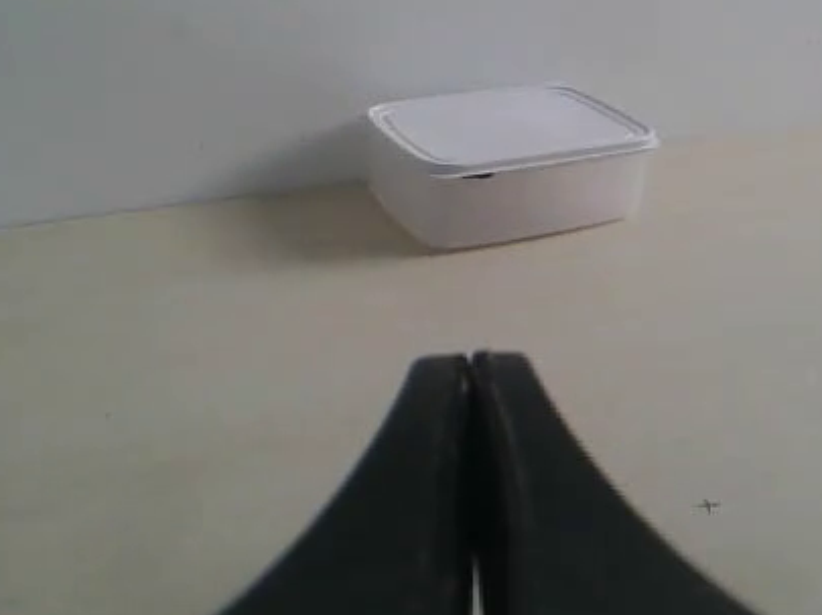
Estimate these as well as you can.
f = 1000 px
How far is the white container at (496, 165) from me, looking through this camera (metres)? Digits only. 0.629
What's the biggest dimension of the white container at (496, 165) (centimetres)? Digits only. 20.0
